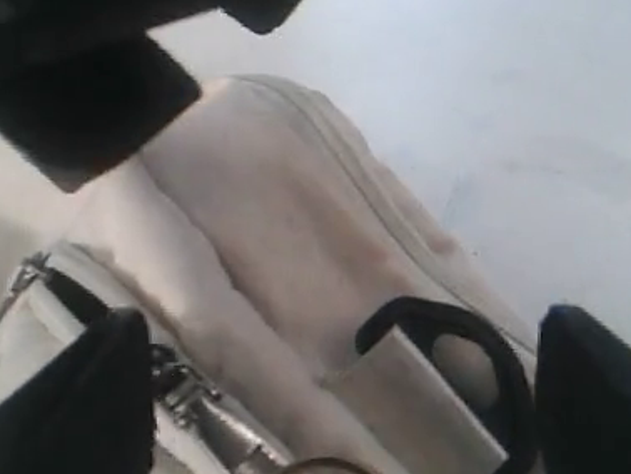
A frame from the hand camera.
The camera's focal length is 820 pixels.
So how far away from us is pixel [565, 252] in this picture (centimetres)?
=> Looks like 36.3 centimetres.
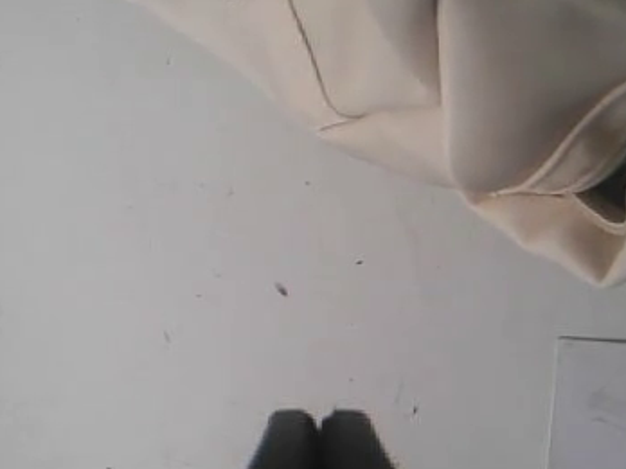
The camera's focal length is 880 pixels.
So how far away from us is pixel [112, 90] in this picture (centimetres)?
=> Looks like 28.1 centimetres.
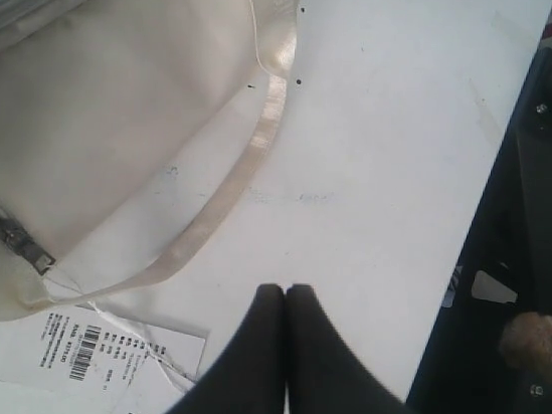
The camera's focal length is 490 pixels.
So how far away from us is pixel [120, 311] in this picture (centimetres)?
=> Looks like 31.3 centimetres.
